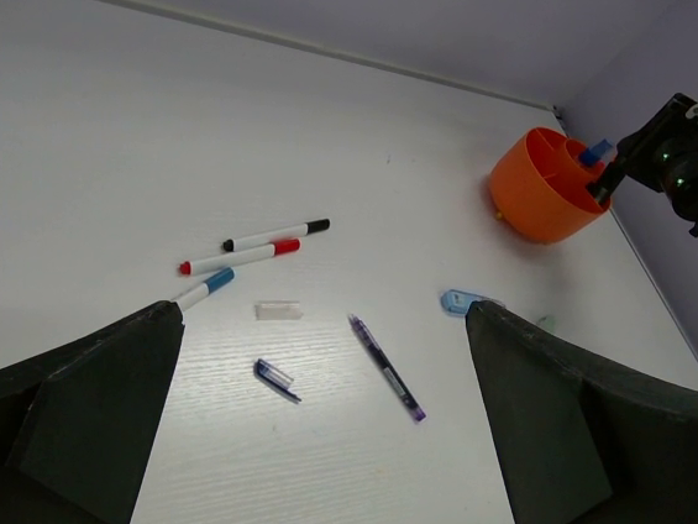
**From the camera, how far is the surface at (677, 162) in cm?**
50.1 cm

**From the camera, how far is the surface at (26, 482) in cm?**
7.8 cm

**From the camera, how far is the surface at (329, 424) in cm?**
41.7 cm

